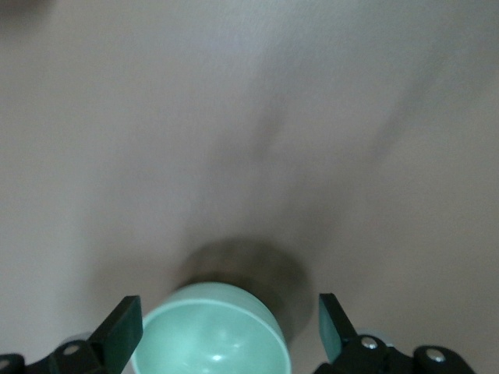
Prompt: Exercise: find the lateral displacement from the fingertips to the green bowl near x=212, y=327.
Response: Probably 0.025 m left.

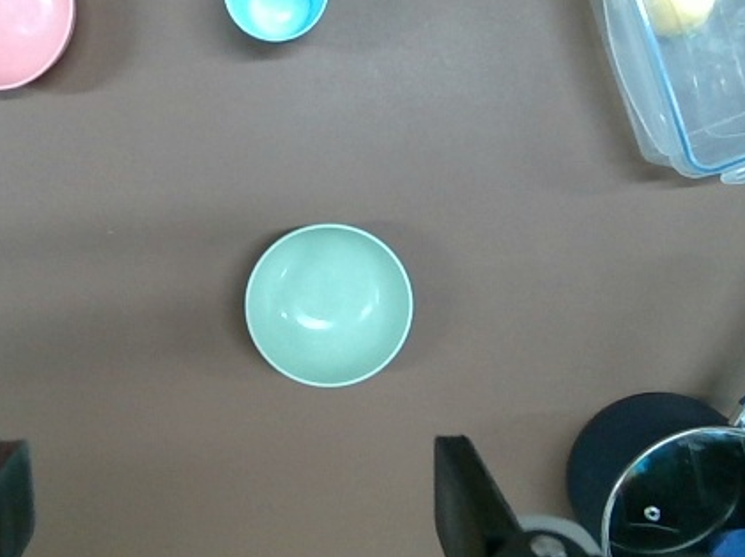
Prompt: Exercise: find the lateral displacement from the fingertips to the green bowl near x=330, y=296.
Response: Probably 0.059 m right.

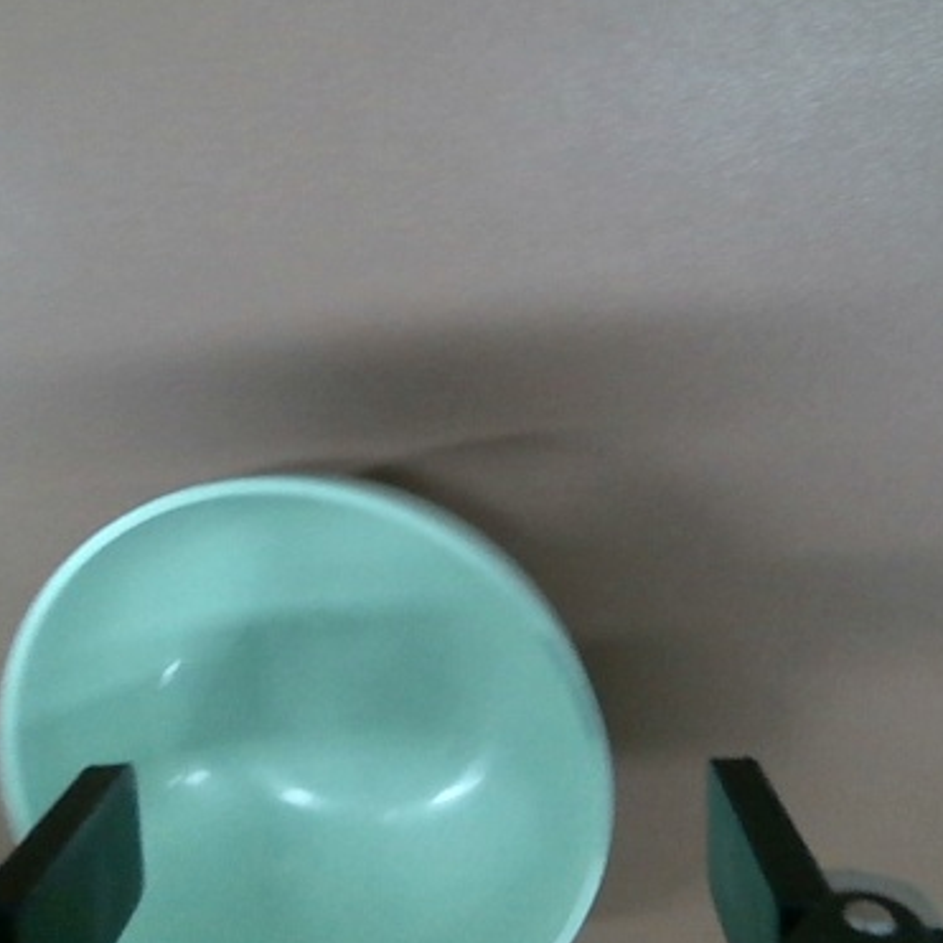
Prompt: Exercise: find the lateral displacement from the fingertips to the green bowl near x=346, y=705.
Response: Probably 0.027 m left.

